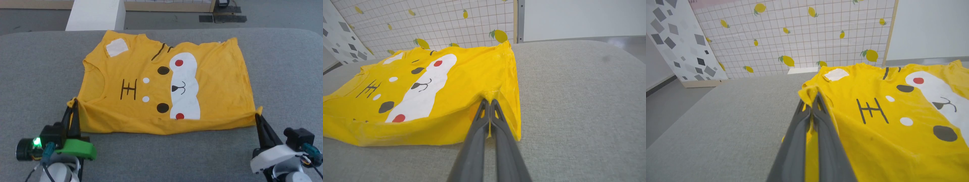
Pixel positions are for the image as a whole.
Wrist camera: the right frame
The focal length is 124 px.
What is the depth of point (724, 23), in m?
0.81
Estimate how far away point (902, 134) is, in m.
0.19
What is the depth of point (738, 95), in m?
0.36
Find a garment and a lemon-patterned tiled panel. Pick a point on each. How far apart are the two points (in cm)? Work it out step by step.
Garment: pixel (893, 141), depth: about 18.2 cm
Lemon-patterned tiled panel: pixel (797, 38), depth: about 83.1 cm
Difference in the image plane: about 45.2 cm
Depth difference = 83.1 - 18.2 = 64.9 cm
Straight-line distance = sqrt(difference in the image plane^2 + depth difference^2) = sqrt(45.2^2 + 64.9^2) = 79.1 cm
